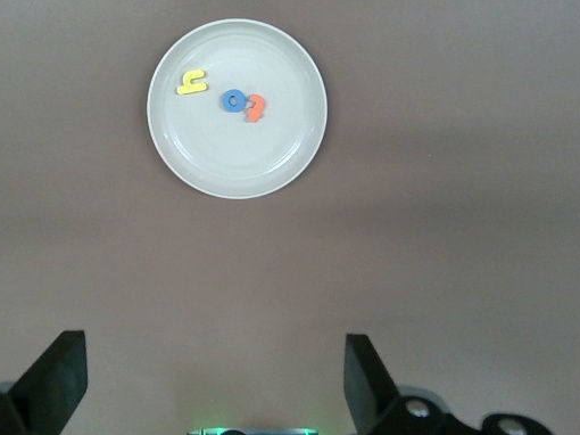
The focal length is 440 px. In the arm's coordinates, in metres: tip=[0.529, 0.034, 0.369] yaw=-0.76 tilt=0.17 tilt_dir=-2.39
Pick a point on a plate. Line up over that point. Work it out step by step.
Plate: at (226, 155)
Going straight down, the gripper lands at: (239, 144)
Gap right in the picture ~ -0.014 m
Gap up in the picture ~ -0.012 m
Picture right, in the arm's axes = (cos(yaw), sin(yaw)) = (cos(-0.76), sin(-0.76)) = (0.725, -0.689)
Picture up, in the arm's axes = (-sin(yaw), cos(yaw)) = (0.689, 0.725)
Move = gap right * picture right + gap up * picture up = -0.014 * (0.725, -0.689) + (-0.012) * (0.689, 0.725) = (-0.018, 0.001) m
New position = tip + move = (0.529, 0.034) + (-0.018, 0.001) = (0.511, 0.035) m
Length of the move = sqrt((-0.018)**2 + 0.001**2) = 0.018 m
Lined up to begin with (within 0.02 m)? 0.018 < 0.02, so yes
